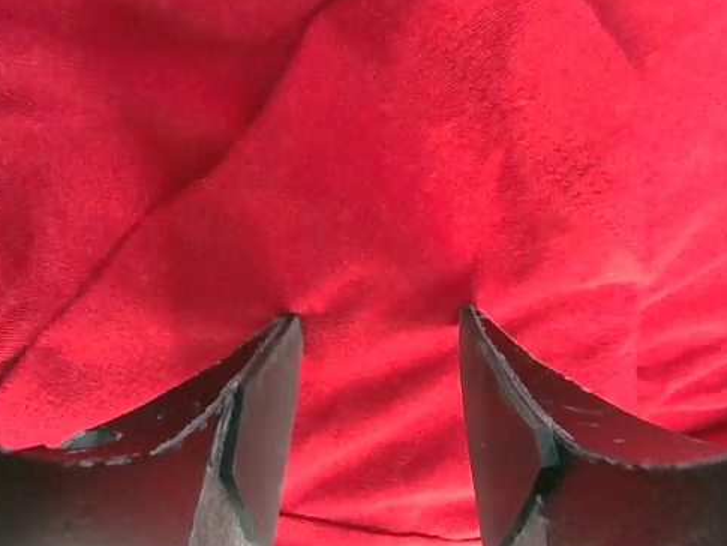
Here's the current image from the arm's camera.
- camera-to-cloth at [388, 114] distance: 11.9 centimeters
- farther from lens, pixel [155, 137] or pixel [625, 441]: pixel [155, 137]
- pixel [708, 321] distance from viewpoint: 18.1 centimeters
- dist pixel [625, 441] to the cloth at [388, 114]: 7.6 centimeters
